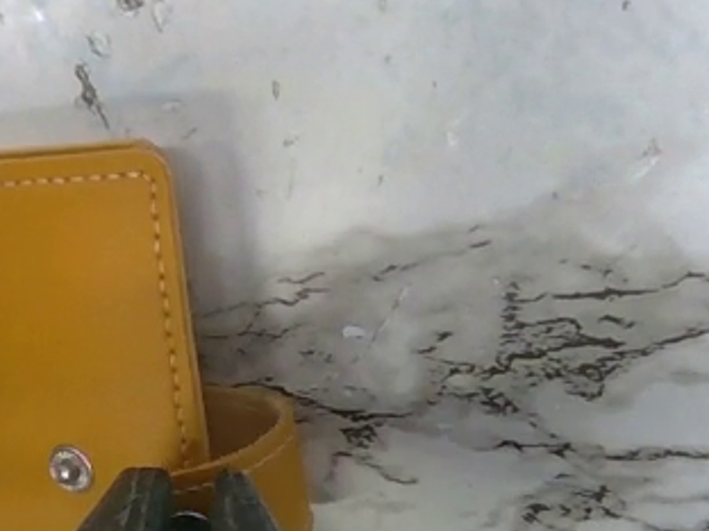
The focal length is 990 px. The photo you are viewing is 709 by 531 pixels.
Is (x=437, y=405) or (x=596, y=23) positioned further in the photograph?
(x=437, y=405)

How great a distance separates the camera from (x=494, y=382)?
15.3 centimetres

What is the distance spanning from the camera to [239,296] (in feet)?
0.53

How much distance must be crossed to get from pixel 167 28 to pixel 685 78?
74mm

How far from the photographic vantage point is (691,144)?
0.14 meters

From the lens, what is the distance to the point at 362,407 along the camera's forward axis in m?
0.16

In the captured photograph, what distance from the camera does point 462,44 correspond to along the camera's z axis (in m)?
0.14

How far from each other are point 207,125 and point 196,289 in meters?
0.03

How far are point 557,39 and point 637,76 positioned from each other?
11 millimetres

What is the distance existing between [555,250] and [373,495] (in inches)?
2.02

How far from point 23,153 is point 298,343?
0.179 ft

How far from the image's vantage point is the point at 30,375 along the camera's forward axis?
160mm

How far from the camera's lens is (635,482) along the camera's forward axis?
0.15 meters

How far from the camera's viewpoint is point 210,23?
0.497 ft

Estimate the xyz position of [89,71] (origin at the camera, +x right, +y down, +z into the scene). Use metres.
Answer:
(-0.043, -0.031, 0.160)

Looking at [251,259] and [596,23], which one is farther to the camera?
[251,259]

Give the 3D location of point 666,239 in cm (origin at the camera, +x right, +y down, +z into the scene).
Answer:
(4.2, -0.3, 14.1)

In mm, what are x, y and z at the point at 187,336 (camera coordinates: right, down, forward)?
(-26, 11, 153)

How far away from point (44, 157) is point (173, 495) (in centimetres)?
5.7

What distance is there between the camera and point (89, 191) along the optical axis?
0.15 m
